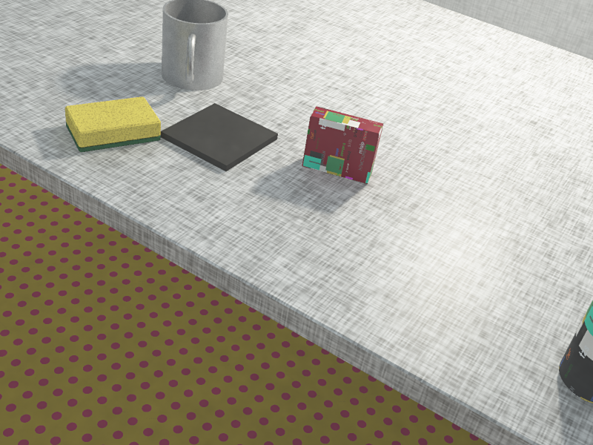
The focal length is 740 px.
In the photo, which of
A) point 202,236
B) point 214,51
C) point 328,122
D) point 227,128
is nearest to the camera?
point 202,236

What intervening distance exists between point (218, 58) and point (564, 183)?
0.486 meters

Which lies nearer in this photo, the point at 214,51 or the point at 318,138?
the point at 318,138

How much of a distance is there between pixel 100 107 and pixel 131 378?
957 mm

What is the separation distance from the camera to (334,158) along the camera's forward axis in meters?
0.878

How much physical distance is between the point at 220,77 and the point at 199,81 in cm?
3.8

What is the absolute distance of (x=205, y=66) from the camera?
994mm

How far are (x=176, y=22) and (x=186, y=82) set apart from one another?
8.4cm

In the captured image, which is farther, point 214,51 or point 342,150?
point 214,51

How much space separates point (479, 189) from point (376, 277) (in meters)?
0.233

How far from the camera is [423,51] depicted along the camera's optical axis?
1.218 meters

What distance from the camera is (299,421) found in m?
1.664

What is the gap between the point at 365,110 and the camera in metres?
1.033

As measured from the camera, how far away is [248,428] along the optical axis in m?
1.631

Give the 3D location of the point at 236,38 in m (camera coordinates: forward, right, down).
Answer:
(1.160, -0.094, -0.288)

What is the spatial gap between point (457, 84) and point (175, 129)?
0.469m

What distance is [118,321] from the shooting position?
1829 millimetres

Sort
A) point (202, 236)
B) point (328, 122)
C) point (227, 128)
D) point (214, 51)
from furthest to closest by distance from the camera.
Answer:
point (214, 51)
point (227, 128)
point (328, 122)
point (202, 236)

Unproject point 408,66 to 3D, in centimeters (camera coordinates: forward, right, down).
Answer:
(116.5, 17.7, -24.6)

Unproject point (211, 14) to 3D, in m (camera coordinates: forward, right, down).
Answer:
(1.026, -0.118, -0.289)

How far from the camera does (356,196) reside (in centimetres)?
86.4

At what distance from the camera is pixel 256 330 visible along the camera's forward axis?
6.124 ft

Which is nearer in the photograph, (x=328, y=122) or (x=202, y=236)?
(x=202, y=236)
